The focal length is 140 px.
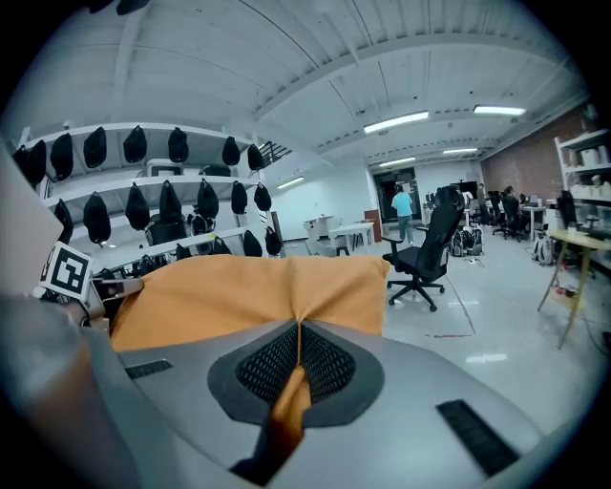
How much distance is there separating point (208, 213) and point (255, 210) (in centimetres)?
89.5

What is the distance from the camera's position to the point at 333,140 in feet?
9.864

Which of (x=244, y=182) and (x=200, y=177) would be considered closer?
(x=200, y=177)

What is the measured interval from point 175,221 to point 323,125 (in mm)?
3097

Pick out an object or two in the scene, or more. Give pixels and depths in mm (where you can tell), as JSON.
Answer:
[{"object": "orange pillow", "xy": [253, 292]}, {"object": "black office chair", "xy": [431, 251], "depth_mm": 932}]

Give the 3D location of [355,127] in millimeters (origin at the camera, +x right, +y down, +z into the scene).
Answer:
(1176, -2648, 2473)

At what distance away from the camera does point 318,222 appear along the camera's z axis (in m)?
4.750

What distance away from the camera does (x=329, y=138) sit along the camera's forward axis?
9.533 feet

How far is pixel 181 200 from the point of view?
3.527 ft

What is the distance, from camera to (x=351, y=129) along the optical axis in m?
2.544

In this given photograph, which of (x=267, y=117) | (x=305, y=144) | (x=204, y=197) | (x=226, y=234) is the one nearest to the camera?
(x=204, y=197)

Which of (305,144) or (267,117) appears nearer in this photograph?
(267,117)

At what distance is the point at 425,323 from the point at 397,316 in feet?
0.814

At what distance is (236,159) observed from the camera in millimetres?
1013

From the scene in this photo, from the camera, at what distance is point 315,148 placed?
3.285 metres

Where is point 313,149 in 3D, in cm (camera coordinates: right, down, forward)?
(31.0, -254.8, 324.1)

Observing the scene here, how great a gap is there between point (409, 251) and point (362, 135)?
291.9 cm

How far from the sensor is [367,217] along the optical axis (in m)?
4.049
